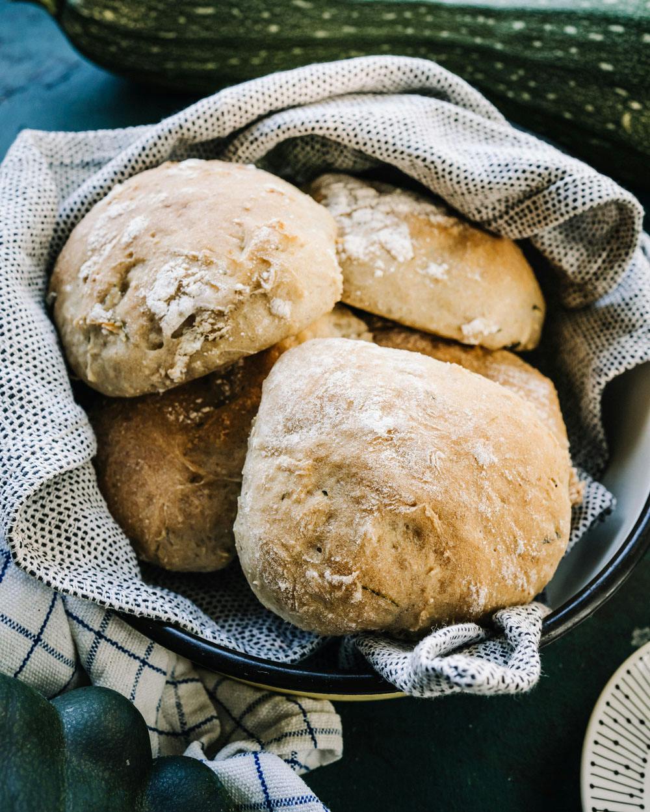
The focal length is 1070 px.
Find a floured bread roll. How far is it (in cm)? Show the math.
Position in the image: (396, 492)
Edges: (244, 473), (569, 516)
Apparent size = √((569 − 244)² + (516 − 473)²) = 328 px
Physical size ≈ 10.5 cm
Distance = focal length × physical size ÷ apparent size = 1070 × 10.5 ÷ 328 = 34.3 cm
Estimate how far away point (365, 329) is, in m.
0.409
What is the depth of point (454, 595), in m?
0.341
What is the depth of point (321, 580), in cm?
33.7
